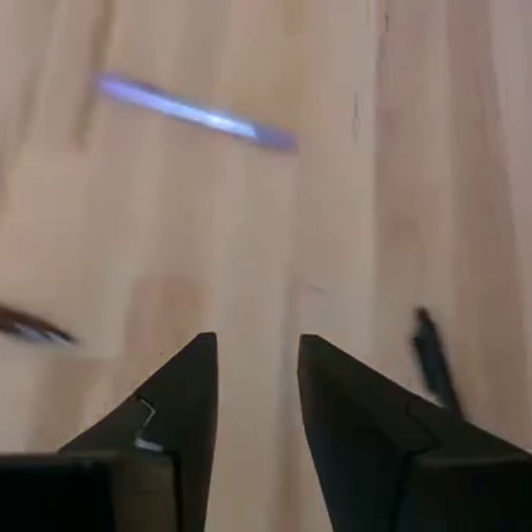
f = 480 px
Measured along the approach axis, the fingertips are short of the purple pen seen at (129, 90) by 9.1 inches.
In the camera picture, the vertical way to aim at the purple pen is up.
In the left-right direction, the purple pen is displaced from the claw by 2.6 inches left.
